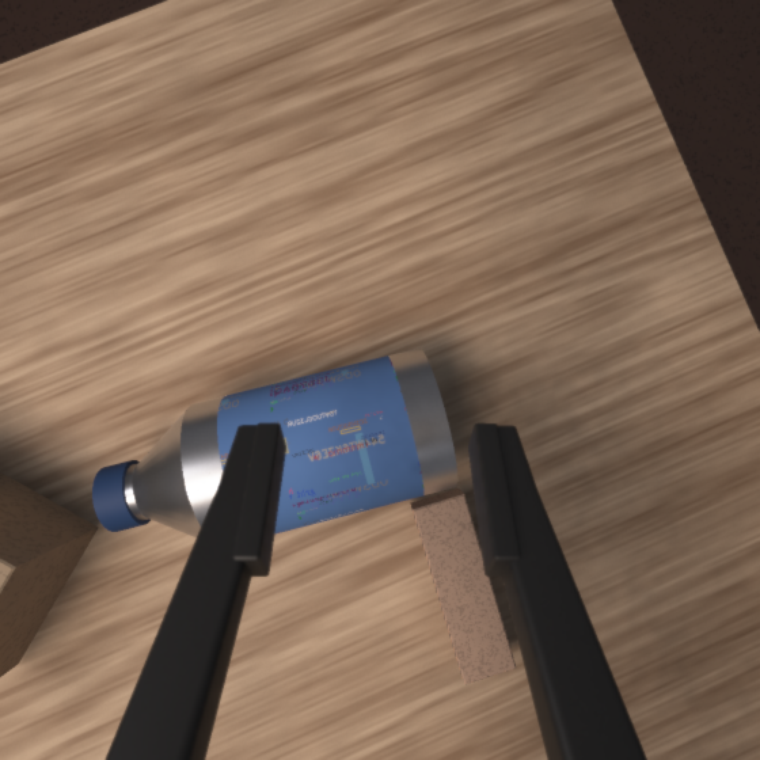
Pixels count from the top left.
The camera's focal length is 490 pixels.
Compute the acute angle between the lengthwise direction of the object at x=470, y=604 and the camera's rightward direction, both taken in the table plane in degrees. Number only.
73

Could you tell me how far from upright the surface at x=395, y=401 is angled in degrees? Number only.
68

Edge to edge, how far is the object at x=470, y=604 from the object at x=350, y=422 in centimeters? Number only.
1.2

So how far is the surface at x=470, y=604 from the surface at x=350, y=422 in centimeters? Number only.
11.9

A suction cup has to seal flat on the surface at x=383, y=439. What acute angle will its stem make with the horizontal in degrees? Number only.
88

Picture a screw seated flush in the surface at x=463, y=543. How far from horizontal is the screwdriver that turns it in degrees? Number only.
90

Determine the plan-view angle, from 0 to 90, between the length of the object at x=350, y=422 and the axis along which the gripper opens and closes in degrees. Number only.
14

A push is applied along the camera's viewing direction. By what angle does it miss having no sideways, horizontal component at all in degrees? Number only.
3

